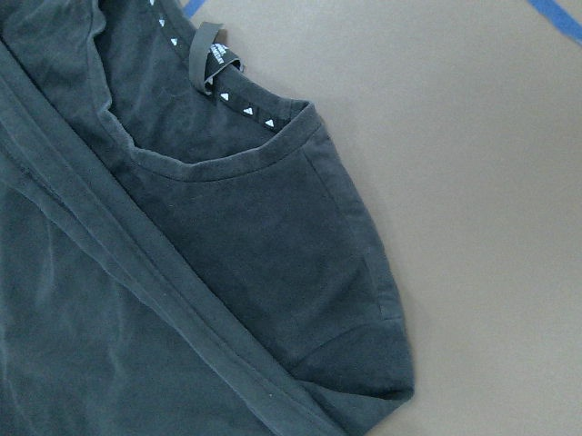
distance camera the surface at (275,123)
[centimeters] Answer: 28.8 cm
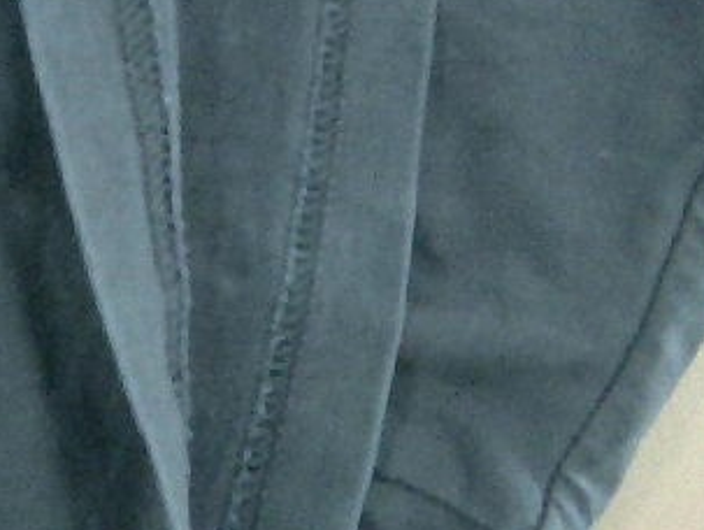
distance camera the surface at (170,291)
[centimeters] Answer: 17.6 cm
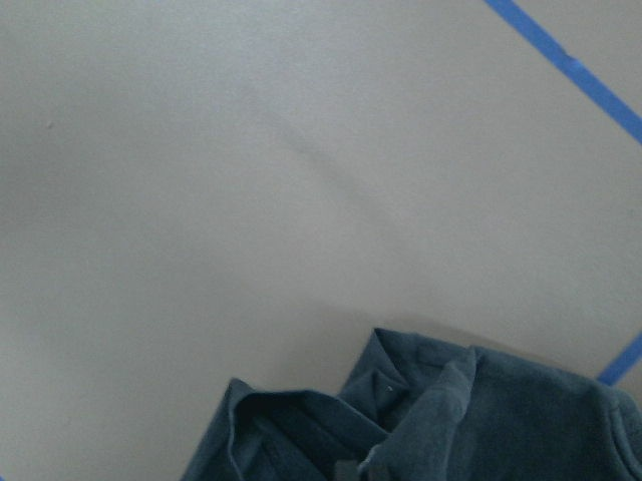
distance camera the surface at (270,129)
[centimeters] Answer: 25.9 cm
